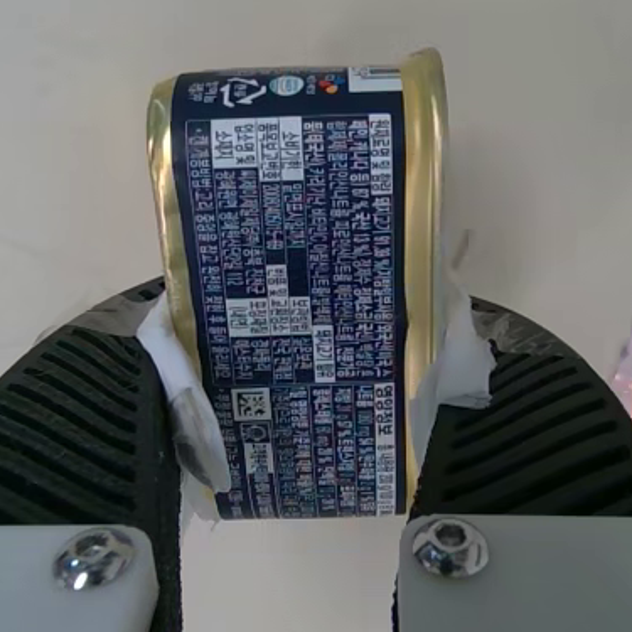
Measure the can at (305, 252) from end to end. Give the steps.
True size ≈ 7.7 cm
Edge pixels: (292, 67), (324, 516)
Apparent size = √((324 - 292)² + (516 - 67)²) = 450 px
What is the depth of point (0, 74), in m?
0.176
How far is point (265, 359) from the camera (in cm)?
10.8
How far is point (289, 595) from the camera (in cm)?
24.7
